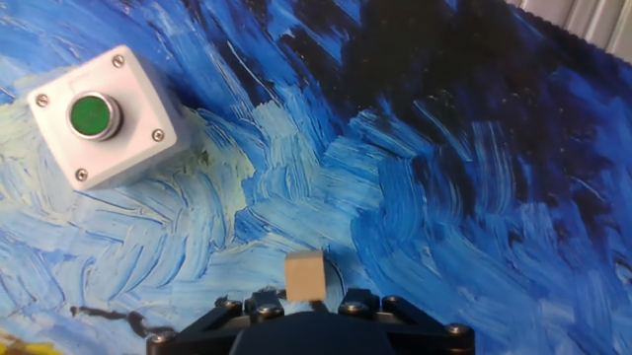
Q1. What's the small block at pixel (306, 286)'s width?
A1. 2.8 cm

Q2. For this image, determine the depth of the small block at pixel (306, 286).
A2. 31.9 cm

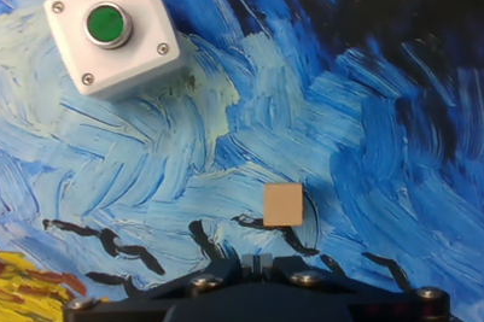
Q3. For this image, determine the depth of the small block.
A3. 39.5 cm

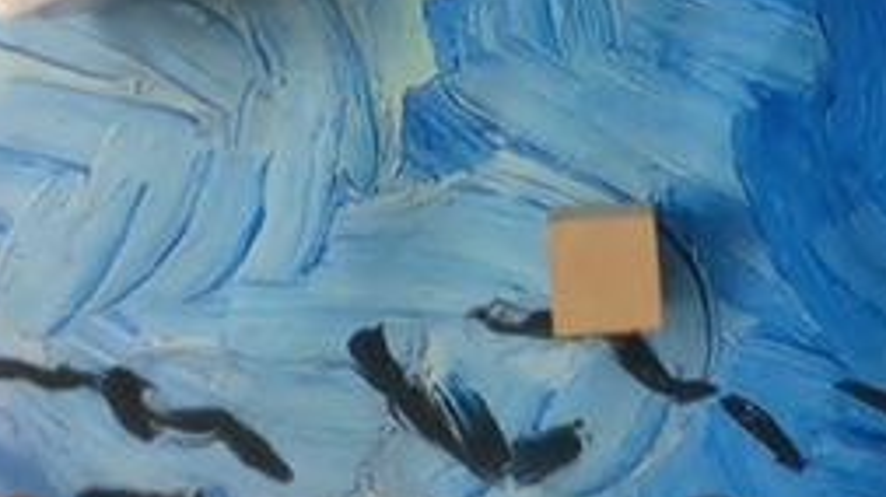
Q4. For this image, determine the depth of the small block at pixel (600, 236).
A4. 40.6 cm

